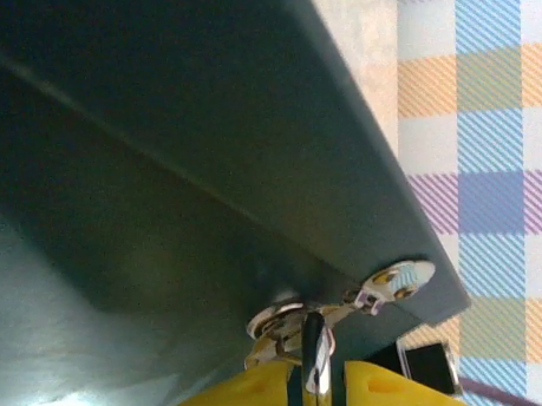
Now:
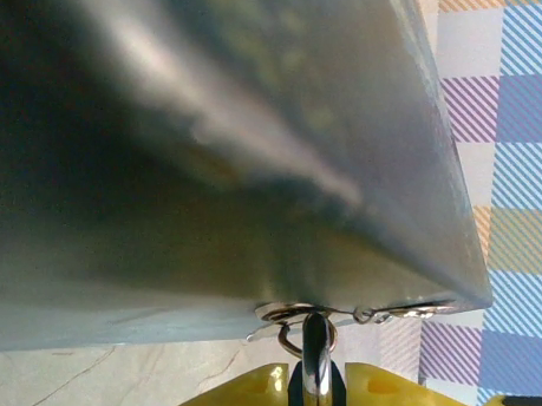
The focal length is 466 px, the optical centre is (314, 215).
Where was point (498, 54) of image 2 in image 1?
[456, 155]
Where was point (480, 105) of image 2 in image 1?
[442, 200]
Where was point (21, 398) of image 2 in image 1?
out of view
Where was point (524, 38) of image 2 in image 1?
[477, 140]
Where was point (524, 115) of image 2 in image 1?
[483, 208]
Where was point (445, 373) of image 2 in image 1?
out of view
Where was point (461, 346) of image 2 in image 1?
out of view
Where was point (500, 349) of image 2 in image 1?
out of view
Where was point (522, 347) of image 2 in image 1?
out of view
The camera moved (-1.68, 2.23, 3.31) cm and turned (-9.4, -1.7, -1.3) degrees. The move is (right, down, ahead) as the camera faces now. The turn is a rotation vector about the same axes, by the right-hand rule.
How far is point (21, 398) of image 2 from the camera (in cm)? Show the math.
In image 1: out of view, so can't triangulate
Estimated depth ≈ 12.2 cm
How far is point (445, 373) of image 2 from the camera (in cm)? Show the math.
In image 1: out of view, so can't triangulate
Estimated depth ≈ 68.8 cm
